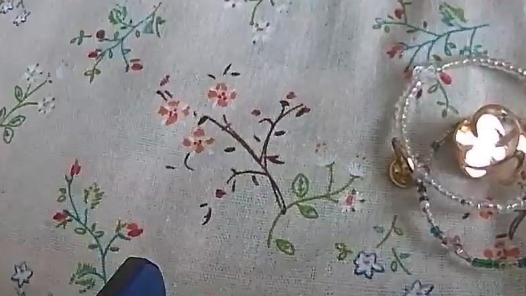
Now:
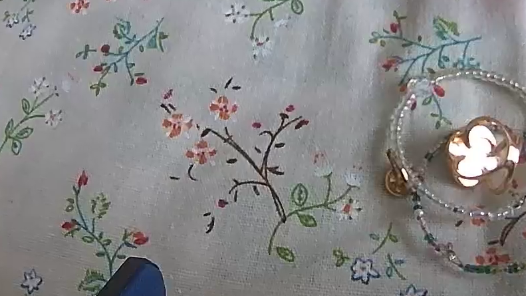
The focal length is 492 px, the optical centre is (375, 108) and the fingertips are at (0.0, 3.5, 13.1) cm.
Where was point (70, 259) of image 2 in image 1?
[63, 251]
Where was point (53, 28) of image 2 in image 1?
[48, 15]
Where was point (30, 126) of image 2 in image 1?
[23, 114]
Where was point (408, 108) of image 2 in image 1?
[413, 96]
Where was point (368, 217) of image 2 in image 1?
[371, 209]
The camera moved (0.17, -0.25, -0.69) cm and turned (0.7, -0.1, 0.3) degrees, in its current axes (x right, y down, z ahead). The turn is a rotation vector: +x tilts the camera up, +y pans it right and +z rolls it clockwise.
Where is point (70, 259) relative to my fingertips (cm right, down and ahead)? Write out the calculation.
In image 1: (63, 251)
Lens distortion: too large to triangulate
Depth by eye: about 15.0 cm
Right of the camera: about -11.3 cm
Down from the camera: about 5.5 cm
Offset = (right, down, depth) - fingertips = (-11.3, 5.5, 15.0) - (0.0, 3.5, 13.1) = (-11.3, 2.0, 1.9) cm
Between the fingers? no
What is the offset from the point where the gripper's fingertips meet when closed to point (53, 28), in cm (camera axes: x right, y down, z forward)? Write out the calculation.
In image 1: (48, 15)
Lens distortion: too large to triangulate
Depth by eye: about 20.1 cm
Right of the camera: about -15.8 cm
Down from the camera: about -3.9 cm
Offset = (right, down, depth) - fingertips = (-15.8, -3.9, 20.1) - (0.0, 3.5, 13.1) = (-15.8, -7.4, 7.0) cm
Between the fingers? no
